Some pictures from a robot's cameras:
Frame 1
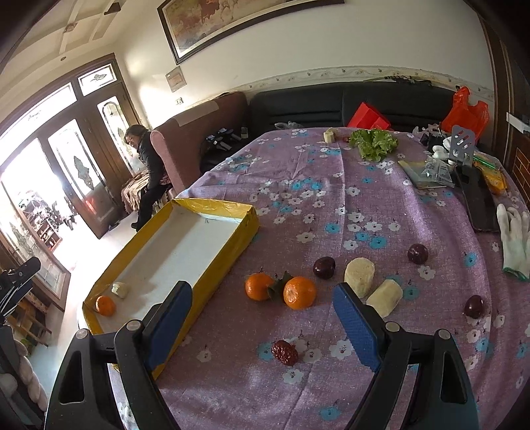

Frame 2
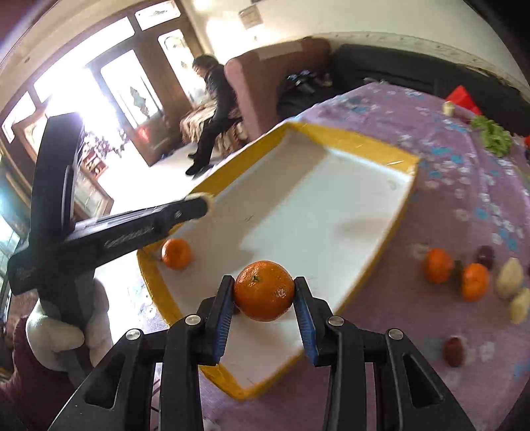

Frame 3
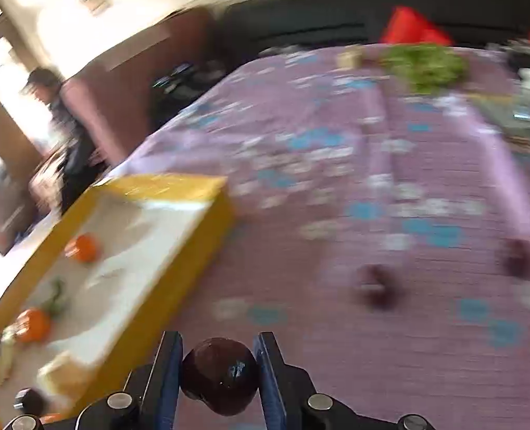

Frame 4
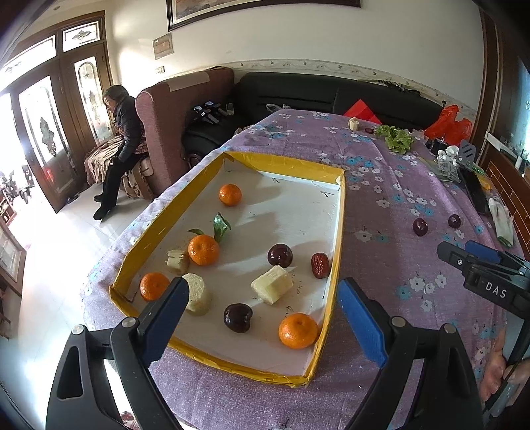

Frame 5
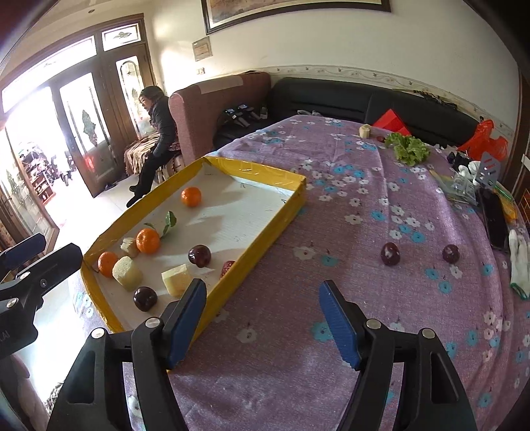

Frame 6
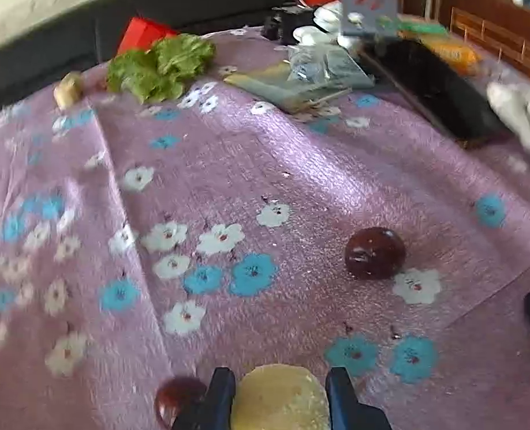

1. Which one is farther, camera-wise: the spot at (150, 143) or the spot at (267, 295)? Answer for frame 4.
The spot at (150, 143).
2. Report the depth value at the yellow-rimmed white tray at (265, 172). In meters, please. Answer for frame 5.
About 0.332 meters.
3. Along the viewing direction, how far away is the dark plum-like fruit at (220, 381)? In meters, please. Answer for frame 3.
About 0.092 meters.
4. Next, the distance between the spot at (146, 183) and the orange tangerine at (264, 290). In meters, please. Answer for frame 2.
About 2.690 meters.
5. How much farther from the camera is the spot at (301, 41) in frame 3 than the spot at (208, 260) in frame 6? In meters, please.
1.157 meters.
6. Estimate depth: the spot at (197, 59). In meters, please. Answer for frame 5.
About 1.764 meters.
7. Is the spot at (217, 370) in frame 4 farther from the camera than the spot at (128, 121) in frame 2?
No.
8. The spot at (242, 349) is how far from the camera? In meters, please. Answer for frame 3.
About 0.103 meters.
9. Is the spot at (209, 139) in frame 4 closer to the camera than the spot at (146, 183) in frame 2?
Yes.
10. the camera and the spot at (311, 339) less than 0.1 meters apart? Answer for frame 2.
Yes.
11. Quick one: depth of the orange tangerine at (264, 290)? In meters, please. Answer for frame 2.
About 0.100 meters.
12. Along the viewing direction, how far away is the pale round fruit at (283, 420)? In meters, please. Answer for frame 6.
About 0.092 meters.
